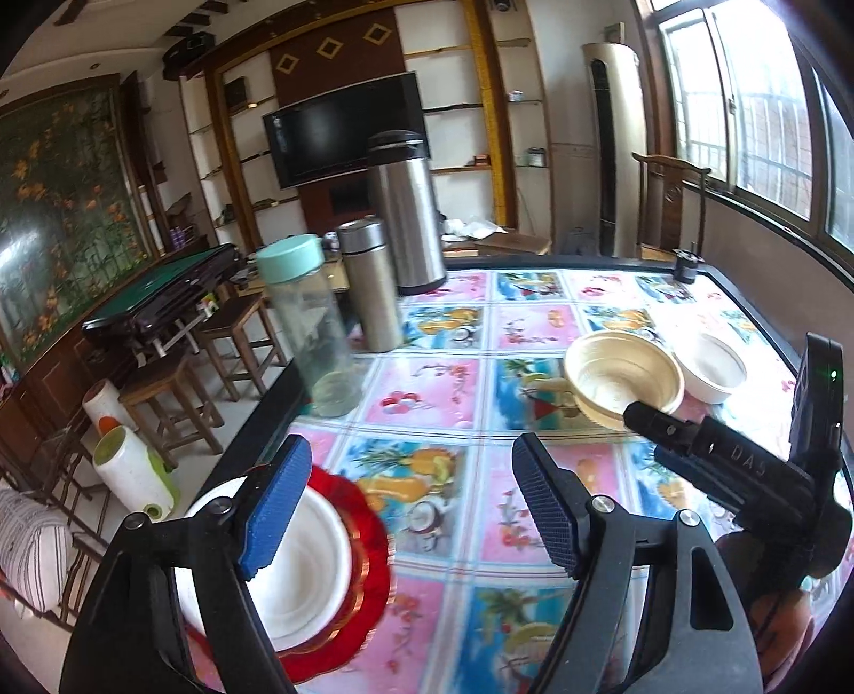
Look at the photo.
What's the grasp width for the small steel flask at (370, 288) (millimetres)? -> ~61 millimetres
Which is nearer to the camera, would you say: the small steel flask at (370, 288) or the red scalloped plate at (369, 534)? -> The red scalloped plate
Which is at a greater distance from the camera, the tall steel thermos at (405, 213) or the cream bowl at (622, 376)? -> The tall steel thermos
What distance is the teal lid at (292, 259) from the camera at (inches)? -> ~10.9 inches
